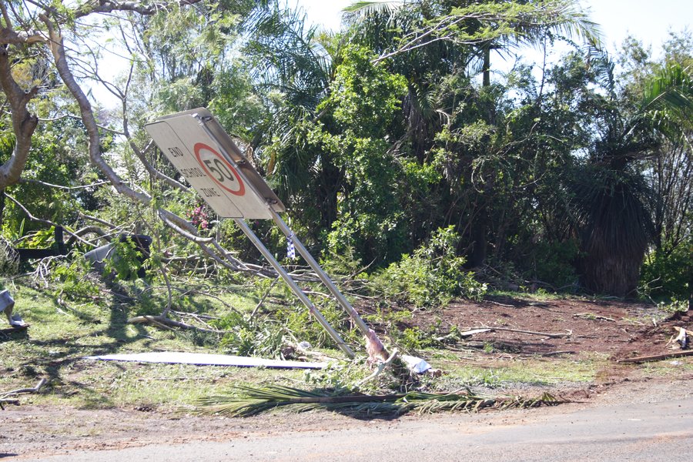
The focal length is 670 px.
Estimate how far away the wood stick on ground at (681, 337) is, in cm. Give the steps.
Edge pixels: (681, 327), (681, 349)
Real span: about 28.7 cm
Apparent span = 349 - 327 = 22 px
Distance from the camera = focal length * real span / apparent span = 670 * 28.7 / 22 = 874.0 cm
